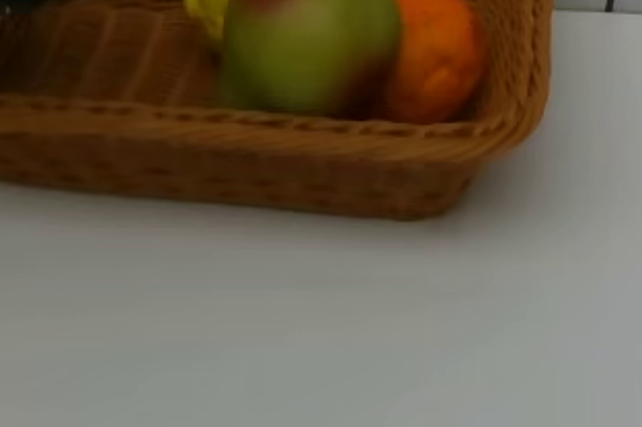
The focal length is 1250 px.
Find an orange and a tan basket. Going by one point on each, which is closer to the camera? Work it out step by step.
Orange: at (437, 74), depth ≈ 56.4 cm
Tan basket: at (27, 70), depth ≈ 64.7 cm
Compare the depths: 56.4 < 64.7
Closer: orange
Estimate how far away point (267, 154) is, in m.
0.528
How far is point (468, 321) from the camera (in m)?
0.530
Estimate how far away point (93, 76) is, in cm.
64.2
